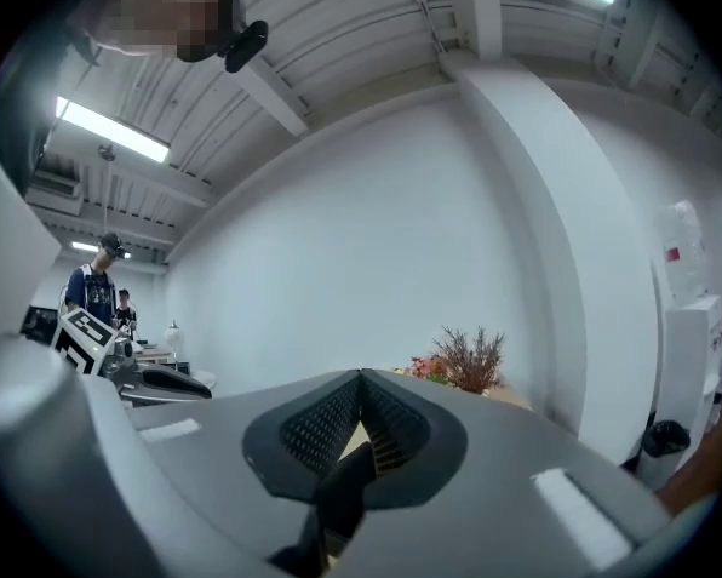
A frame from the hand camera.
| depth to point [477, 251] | 82 cm |
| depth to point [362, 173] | 114 cm |
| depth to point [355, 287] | 108 cm |
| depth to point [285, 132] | 153 cm |
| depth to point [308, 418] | 7 cm |
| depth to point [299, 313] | 122 cm |
